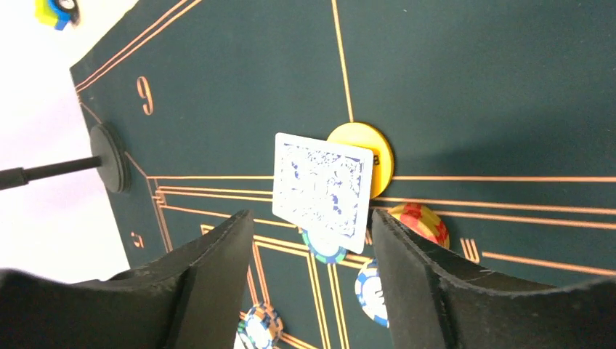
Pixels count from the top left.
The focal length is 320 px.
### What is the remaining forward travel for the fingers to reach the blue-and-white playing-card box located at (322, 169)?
around 2.5 in

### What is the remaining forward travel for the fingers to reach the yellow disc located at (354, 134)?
around 2.5 in

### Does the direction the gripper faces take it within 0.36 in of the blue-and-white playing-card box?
no

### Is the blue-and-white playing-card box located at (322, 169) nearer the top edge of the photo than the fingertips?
yes

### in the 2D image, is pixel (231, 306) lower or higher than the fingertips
lower

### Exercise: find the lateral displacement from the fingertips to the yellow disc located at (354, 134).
right 1.0 in

